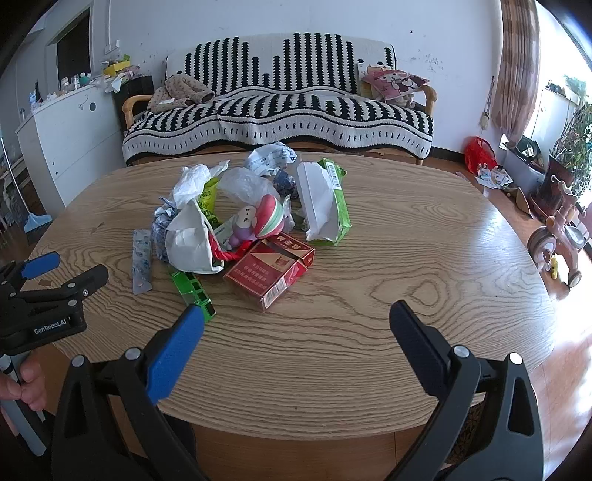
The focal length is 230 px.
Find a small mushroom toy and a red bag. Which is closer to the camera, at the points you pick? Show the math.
Small mushroom toy: pixel (259, 218), depth ≈ 24.8 cm
Red bag: pixel (479, 154), depth ≈ 145.1 cm
Compare the depths: 24.8 < 145.1
Closer: small mushroom toy
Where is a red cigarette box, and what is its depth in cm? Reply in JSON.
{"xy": [270, 268], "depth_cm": 23.8}
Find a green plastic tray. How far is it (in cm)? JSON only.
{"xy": [192, 289], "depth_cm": 20.8}
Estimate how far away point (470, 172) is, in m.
1.578
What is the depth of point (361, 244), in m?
0.297
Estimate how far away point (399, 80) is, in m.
0.888
